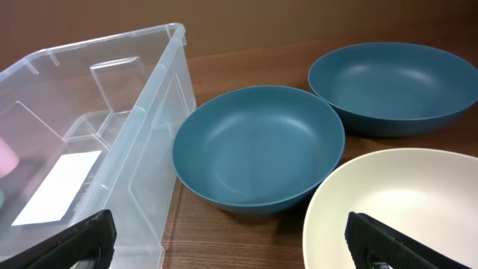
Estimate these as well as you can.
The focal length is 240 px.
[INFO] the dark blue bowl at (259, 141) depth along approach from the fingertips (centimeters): 23.0
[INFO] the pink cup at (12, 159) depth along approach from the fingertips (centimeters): 23.3
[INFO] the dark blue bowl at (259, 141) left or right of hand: right
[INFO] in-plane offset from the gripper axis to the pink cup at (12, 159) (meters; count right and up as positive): [-0.334, -0.111]
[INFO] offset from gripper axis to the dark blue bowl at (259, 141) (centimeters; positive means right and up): [3.0, -7.9]
